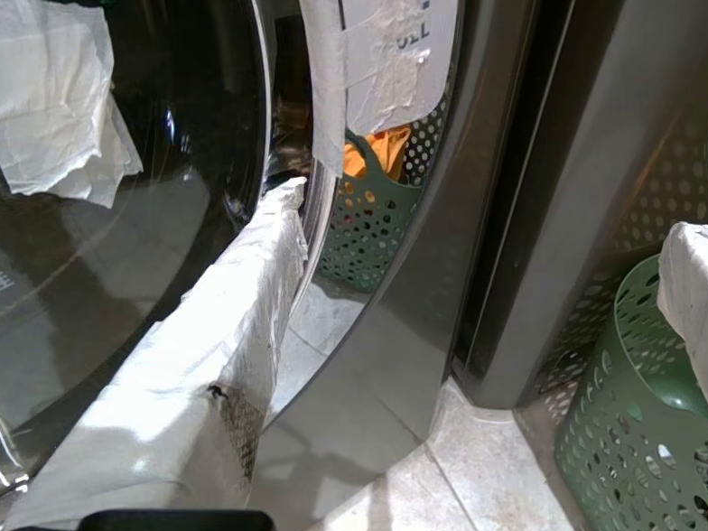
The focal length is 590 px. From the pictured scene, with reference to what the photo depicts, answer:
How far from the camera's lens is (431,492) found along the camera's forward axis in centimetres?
63.2

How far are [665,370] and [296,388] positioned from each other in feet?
1.653

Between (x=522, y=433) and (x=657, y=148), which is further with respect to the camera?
(x=522, y=433)

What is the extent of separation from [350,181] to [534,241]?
0.218 m

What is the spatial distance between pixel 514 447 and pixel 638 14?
516mm

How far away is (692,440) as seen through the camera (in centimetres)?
34.6

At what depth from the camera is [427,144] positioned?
9.00 inches

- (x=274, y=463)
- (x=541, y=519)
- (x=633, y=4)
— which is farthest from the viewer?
(x=541, y=519)

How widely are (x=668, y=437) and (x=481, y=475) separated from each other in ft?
0.990

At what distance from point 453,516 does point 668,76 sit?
0.498 meters

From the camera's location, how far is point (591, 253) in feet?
1.330

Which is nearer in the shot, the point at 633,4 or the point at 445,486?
the point at 633,4

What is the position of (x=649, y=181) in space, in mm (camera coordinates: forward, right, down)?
(350, 187, -54)

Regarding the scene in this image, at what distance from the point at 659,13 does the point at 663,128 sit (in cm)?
7.9

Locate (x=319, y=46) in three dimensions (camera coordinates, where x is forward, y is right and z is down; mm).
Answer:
(167, -9, -62)

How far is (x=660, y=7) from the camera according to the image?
9.85 inches

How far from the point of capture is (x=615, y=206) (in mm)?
363

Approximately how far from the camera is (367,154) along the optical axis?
20.7 centimetres

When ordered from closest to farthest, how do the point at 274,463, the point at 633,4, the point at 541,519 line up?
the point at 633,4 → the point at 274,463 → the point at 541,519

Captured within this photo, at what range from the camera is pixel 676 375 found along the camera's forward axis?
62.7 centimetres

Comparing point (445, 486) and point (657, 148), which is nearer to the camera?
point (657, 148)

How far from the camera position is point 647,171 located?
340 mm

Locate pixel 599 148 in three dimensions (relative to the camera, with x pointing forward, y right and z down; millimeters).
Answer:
(321, 141, -68)
